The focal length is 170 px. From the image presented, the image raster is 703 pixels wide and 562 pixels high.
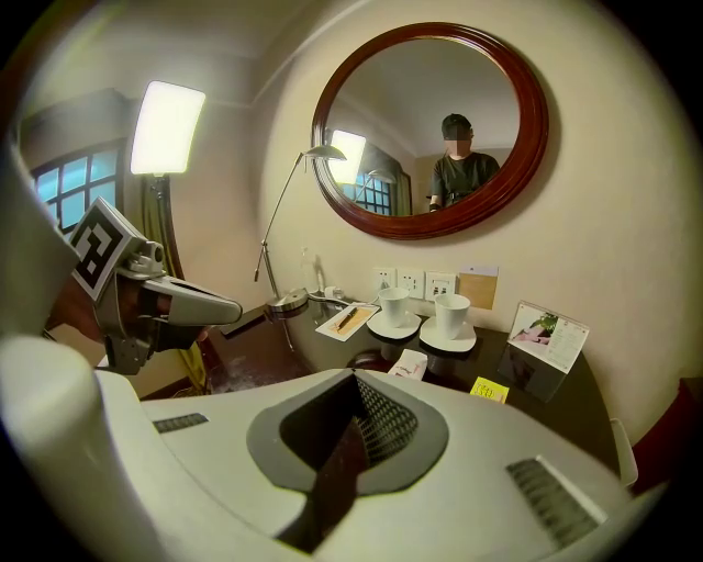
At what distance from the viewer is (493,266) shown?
34.7cm

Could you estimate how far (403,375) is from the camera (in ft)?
0.915

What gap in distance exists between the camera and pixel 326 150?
355 millimetres

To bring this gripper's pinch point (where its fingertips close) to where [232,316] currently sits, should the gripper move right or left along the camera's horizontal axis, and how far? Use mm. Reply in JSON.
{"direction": "left", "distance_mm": 121}

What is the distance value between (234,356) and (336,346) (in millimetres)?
295

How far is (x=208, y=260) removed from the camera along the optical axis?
2.897 feet

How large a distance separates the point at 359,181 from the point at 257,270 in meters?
0.614

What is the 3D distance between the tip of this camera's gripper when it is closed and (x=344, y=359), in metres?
0.286

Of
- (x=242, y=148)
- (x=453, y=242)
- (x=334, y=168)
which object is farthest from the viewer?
(x=242, y=148)

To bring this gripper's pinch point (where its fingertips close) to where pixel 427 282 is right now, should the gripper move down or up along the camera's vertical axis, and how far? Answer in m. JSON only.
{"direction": "up", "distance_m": 0.056}

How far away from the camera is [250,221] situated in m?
1.073

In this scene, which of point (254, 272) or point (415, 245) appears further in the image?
point (254, 272)

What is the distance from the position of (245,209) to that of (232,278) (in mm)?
510

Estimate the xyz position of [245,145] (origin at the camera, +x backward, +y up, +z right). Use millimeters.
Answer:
(-883, 1023, -795)

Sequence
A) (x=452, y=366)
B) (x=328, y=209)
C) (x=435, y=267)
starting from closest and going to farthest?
1. (x=452, y=366)
2. (x=435, y=267)
3. (x=328, y=209)

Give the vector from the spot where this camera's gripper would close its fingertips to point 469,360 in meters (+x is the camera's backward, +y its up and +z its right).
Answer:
(-0.191, -0.114, 0.260)

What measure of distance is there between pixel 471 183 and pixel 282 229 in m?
0.924

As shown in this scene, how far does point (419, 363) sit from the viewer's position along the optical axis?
302mm

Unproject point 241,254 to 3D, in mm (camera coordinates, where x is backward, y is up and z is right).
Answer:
(-1055, 214, -808)

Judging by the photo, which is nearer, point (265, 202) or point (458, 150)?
point (458, 150)

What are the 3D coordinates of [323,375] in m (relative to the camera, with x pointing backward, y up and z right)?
(-0.097, -0.059, -0.019)

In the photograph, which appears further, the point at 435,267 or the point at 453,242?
the point at 435,267

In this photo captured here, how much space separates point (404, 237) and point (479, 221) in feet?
0.671

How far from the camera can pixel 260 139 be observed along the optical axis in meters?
0.832

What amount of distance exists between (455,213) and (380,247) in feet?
0.840

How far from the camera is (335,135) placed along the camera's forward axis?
0.507 meters

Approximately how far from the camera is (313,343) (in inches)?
17.06
